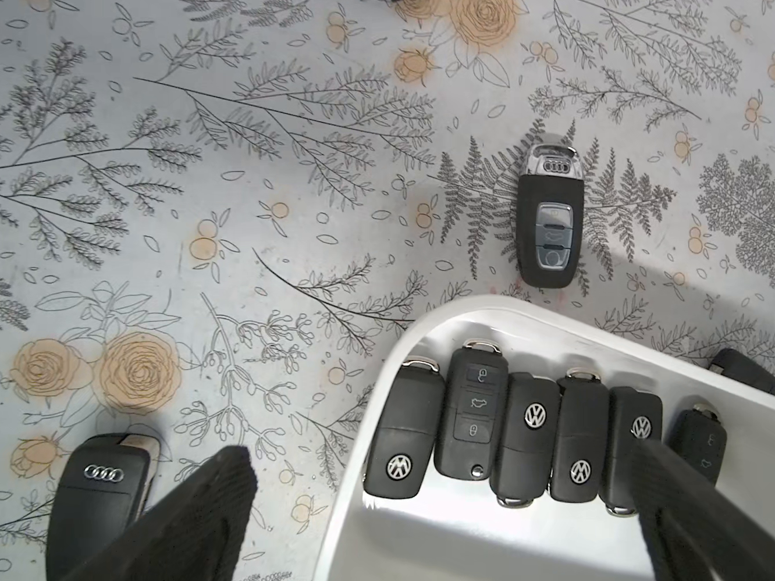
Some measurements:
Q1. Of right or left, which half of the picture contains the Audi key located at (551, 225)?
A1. Right.

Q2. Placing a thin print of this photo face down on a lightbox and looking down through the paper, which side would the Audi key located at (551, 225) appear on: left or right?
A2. Left.

